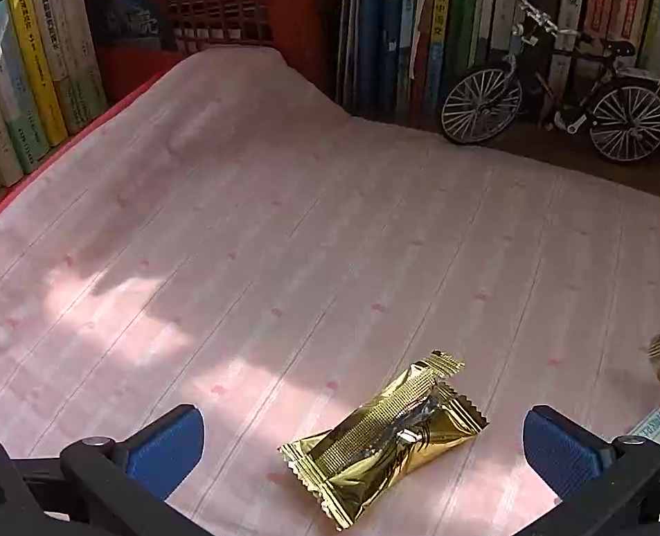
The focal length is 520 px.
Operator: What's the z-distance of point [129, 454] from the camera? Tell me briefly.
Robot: 95 mm.
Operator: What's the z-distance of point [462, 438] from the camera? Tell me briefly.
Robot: 191 mm.
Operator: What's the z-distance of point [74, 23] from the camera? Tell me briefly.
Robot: 359 mm.
